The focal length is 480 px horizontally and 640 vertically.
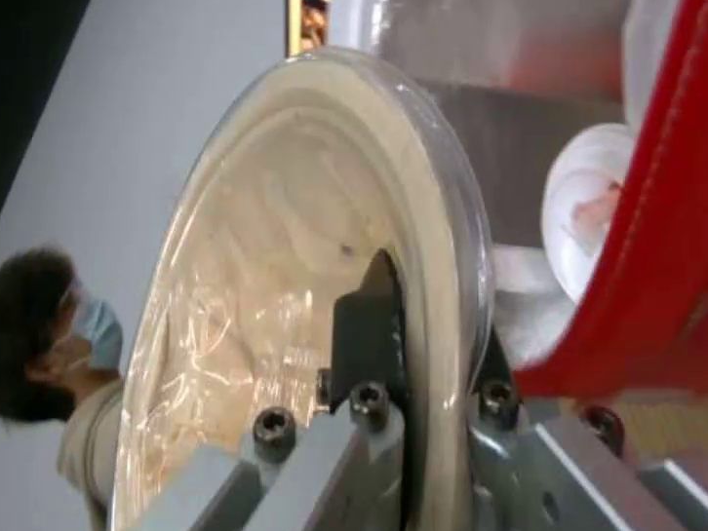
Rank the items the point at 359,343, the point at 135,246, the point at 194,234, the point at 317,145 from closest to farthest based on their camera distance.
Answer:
the point at 359,343, the point at 317,145, the point at 194,234, the point at 135,246

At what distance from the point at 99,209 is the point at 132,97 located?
666 mm

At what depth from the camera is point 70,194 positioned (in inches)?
115.78

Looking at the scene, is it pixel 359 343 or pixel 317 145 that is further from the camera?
pixel 317 145

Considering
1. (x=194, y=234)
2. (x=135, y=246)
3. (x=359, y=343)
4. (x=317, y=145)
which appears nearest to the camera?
(x=359, y=343)

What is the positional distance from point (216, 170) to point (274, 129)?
0.03 meters

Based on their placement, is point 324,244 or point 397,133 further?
point 324,244

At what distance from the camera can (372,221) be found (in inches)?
6.22

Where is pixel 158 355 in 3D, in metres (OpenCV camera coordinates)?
(-0.085, 0.029, 0.205)

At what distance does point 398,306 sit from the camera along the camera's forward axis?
0.424 ft

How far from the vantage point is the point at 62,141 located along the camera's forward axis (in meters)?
3.06

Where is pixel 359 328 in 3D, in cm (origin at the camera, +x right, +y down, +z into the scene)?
(0.1, 1.2, 12.2)

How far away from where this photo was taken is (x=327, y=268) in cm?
17.9

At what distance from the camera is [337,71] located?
15.3 cm

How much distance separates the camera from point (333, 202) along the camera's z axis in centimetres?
17.0

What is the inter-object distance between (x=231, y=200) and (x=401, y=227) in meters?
0.09

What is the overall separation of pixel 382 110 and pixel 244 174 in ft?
0.23

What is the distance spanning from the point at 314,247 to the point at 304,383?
0.129 ft

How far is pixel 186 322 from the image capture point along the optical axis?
0.20m

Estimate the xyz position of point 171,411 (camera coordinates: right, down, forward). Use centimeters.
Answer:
(-7.7, 4.6, 19.8)

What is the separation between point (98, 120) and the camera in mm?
3145

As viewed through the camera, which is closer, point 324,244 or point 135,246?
point 324,244

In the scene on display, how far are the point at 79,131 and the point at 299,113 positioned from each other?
11.417 ft
